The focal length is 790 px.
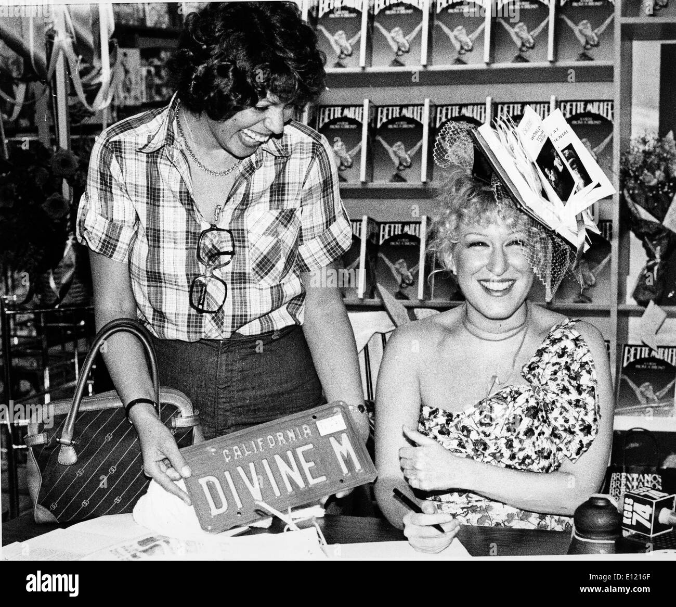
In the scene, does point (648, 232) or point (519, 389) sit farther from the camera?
point (648, 232)

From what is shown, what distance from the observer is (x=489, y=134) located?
1668 millimetres

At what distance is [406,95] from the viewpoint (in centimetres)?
341

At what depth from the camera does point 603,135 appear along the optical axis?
3.11 m

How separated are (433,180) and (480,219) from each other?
4.91ft

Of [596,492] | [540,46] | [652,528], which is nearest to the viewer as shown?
[652,528]

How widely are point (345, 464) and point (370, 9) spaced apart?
7.21ft

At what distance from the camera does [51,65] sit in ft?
9.69

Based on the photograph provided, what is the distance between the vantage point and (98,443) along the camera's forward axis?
5.40 feet

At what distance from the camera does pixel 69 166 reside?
9.45 ft

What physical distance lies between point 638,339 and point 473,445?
1.82 m

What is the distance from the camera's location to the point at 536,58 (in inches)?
122

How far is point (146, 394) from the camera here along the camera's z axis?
1.67 m

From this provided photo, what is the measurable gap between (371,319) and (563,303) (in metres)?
0.77

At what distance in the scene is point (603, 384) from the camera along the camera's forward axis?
1.72m

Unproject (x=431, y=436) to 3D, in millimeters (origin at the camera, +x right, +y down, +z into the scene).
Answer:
(211, 299, 1779)

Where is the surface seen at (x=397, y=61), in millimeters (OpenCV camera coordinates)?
(240, -977, 3189)

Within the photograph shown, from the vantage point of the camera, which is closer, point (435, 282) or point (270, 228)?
point (270, 228)

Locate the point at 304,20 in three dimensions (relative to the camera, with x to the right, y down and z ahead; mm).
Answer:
(-136, -1163, 3246)

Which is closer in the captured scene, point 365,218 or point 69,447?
point 69,447

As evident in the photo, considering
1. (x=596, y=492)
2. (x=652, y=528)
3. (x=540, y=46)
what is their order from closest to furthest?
(x=652, y=528) < (x=596, y=492) < (x=540, y=46)

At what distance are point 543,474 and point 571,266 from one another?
0.52 meters
